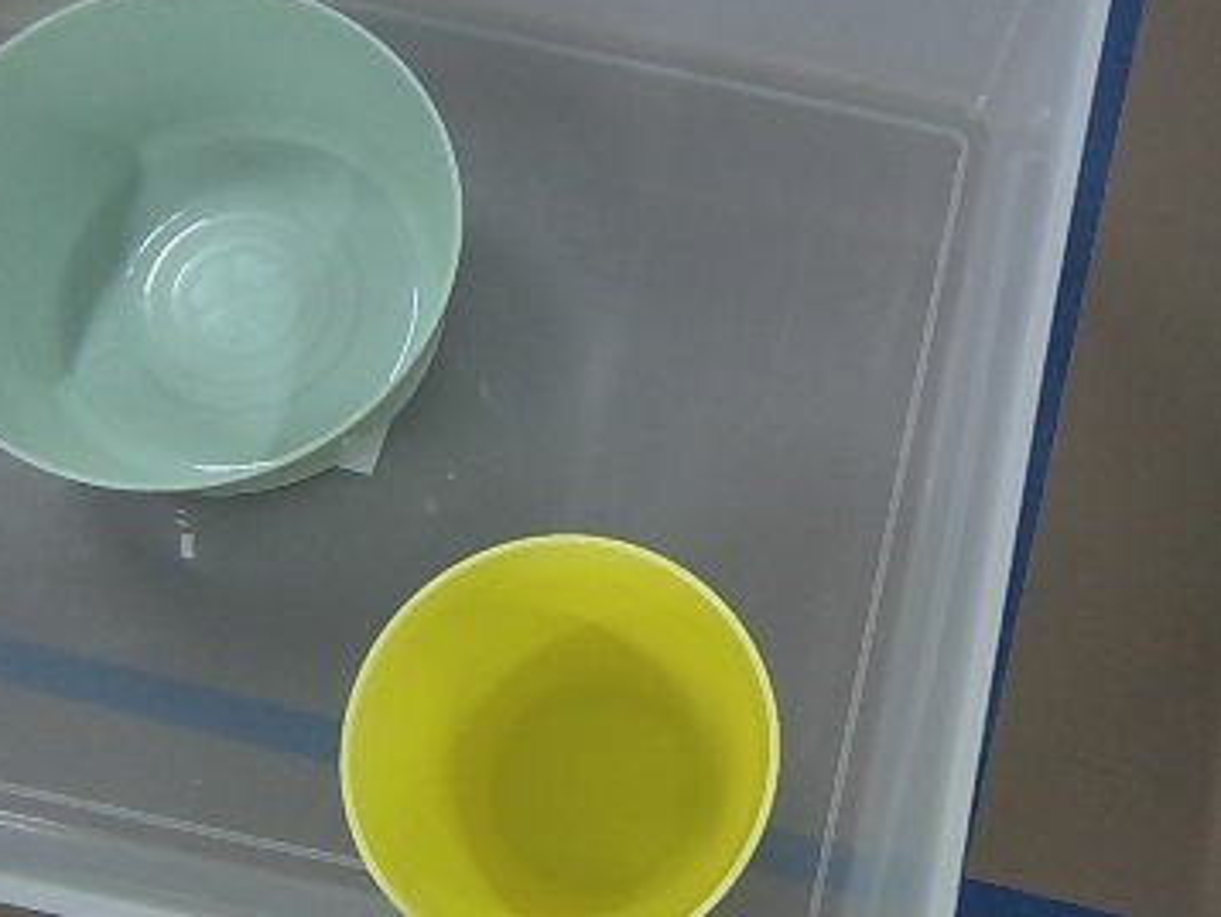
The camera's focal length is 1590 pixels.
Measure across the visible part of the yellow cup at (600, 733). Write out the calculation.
True span ~ 7.8 cm
Endpoints: (362, 853), (757, 656)
Apparent span = sqrt((757 - 362)**2 + (853 - 656)**2) = 441 px
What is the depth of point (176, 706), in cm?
36.0
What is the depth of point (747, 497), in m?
0.380
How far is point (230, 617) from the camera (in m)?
0.366
